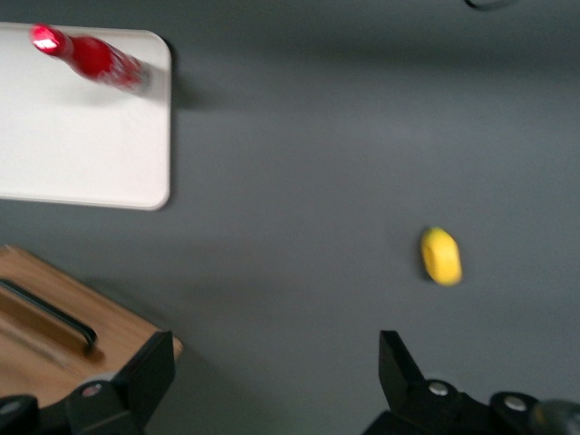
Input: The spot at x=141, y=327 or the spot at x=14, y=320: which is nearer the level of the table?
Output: spot at x=141, y=327
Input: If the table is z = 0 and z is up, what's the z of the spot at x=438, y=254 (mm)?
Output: 46
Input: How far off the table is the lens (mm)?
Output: 551
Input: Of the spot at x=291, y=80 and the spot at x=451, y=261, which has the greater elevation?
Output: spot at x=451, y=261
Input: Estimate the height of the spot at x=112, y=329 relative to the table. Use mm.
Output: 58
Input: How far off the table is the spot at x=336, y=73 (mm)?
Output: 0
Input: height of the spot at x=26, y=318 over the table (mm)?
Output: 122
